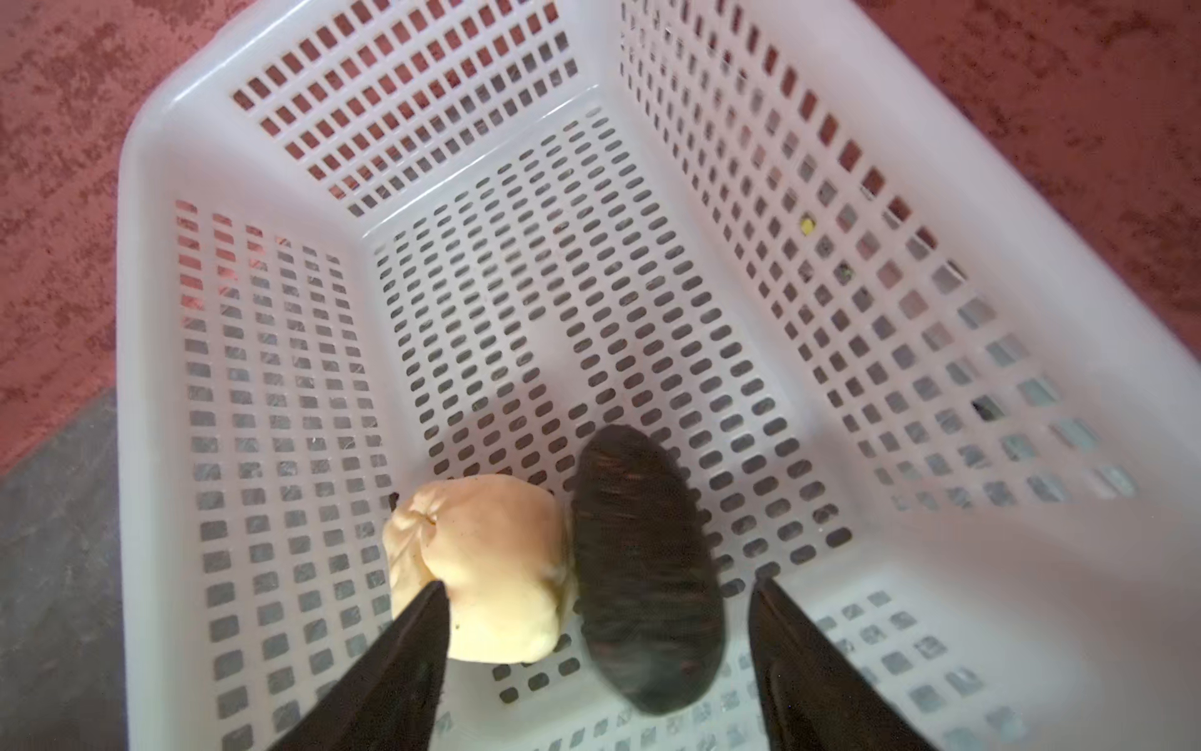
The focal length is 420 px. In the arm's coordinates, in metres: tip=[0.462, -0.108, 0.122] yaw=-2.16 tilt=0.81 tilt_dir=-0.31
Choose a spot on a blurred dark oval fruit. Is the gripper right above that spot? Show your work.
Blurred dark oval fruit: at (643, 572)
Spot straight below the gripper: (634, 580)
Error right in the picture: about 0.003 m
Error up in the picture: about 0.002 m
Picture right, in the arm's axes = (cos(yaw), sin(yaw)) = (cos(-2.16), sin(-2.16)) = (-0.556, -0.831)
Picture up, in the arm's axes = (-sin(yaw), cos(yaw)) = (0.831, -0.556)
Move = error right * picture right + error up * picture up = 0.003 * (-0.556, -0.831) + 0.002 * (0.831, -0.556) = (0.000, -0.004) m
Goal = tip + move = (0.462, -0.108) + (0.000, -0.004) = (0.462, -0.112) m
Length of the move = sqrt(0.000^2 + (-0.004)^2) = 0.004 m
Lined up (within 0.02 m)? 0.004 < 0.02, so yes
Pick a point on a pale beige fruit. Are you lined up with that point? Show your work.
Pale beige fruit: at (486, 558)
Spot straight below the gripper: (634, 580)
Error right in the picture: about -0.054 m
Error up in the picture: about 0.004 m
Picture right, in the arm's axes = (cos(yaw), sin(yaw)) = (cos(-2.16), sin(-2.16)) = (-0.556, -0.831)
Picture up, in the arm's axes = (-sin(yaw), cos(yaw)) = (0.831, -0.556)
Move = error right * picture right + error up * picture up = -0.054 * (-0.556, -0.831) + 0.004 * (0.831, -0.556) = (0.033, 0.043) m
Goal = tip + move = (0.462, -0.108) + (0.033, 0.043) = (0.495, -0.065) m
Length of the move = sqrt(0.033^2 + 0.043^2) = 0.054 m
Lined up (within 0.02 m)? 0.054 >= 0.02, so no
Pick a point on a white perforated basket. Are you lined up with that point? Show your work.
White perforated basket: at (455, 129)
Spot straight below the gripper: (634, 580)
Error right in the picture: about -0.108 m
Error up in the picture: about 0.221 m
Picture right, in the arm's axes = (cos(yaw), sin(yaw)) = (cos(-2.16), sin(-2.16)) = (-0.556, -0.831)
Picture up, in the arm's axes = (-sin(yaw), cos(yaw)) = (0.831, -0.556)
Move = error right * picture right + error up * picture up = -0.108 * (-0.556, -0.831) + 0.221 * (0.831, -0.556) = (0.244, -0.033) m
Goal = tip + move = (0.462, -0.108) + (0.244, -0.033) = (0.706, -0.141) m
Length of the move = sqrt(0.244^2 + (-0.033)^2) = 0.246 m
Lined up (within 0.02 m)? 0.246 >= 0.02, so no
